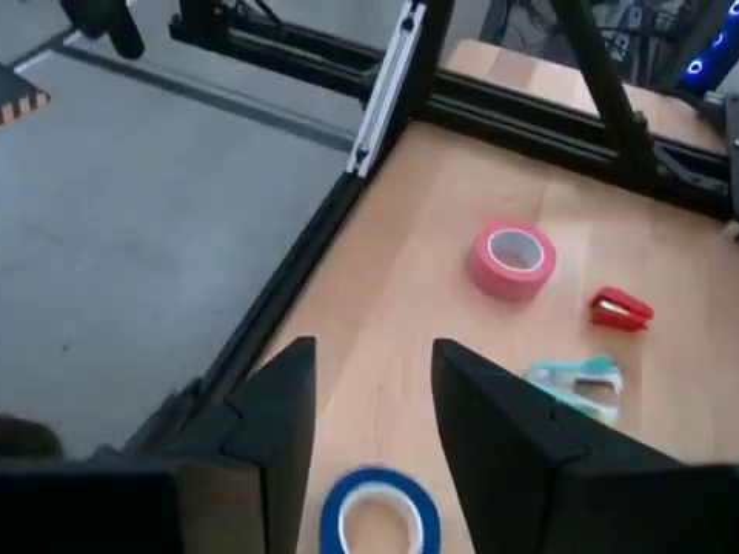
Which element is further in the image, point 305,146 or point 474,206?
point 305,146

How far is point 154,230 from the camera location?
154.2 centimetres

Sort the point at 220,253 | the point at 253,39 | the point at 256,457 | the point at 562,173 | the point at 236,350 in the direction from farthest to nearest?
the point at 220,253, the point at 253,39, the point at 562,173, the point at 236,350, the point at 256,457

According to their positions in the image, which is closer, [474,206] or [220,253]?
[474,206]

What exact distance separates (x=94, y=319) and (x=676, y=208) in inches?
53.58

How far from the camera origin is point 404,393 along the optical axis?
0.323 m

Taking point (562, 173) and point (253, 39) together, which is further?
point (253, 39)

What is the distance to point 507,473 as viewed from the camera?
0.073m

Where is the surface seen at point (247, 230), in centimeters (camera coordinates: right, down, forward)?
(-39.9, -15.2, 159.4)

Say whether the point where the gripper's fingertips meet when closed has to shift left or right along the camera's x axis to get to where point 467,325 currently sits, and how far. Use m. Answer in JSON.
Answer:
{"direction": "right", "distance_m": 0.066}

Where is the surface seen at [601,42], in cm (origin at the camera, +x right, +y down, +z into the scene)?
(18.1, -18.4, 40.2)

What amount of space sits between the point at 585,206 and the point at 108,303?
4.295ft

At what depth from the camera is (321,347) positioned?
33.6cm

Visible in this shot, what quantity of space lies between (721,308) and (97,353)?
133.2cm

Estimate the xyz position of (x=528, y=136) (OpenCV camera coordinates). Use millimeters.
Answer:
(150, -134, 483)

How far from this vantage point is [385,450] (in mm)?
299

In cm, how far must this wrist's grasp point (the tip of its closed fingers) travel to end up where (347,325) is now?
24.0

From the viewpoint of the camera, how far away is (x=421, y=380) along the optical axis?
0.330 m

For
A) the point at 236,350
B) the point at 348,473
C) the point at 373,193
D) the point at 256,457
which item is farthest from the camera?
the point at 373,193

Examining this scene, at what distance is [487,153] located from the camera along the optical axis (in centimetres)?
48.3

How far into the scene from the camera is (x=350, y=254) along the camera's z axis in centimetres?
38.8

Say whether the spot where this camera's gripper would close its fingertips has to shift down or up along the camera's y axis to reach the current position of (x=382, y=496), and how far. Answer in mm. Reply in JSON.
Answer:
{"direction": "down", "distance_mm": 101}

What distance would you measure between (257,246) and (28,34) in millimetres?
1613

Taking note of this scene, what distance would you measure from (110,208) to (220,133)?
0.519m

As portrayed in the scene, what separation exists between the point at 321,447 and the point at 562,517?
0.823ft

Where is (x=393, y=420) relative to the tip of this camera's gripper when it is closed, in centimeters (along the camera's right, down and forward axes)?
(1.2, 7.1, 20.1)

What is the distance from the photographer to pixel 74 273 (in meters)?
1.409
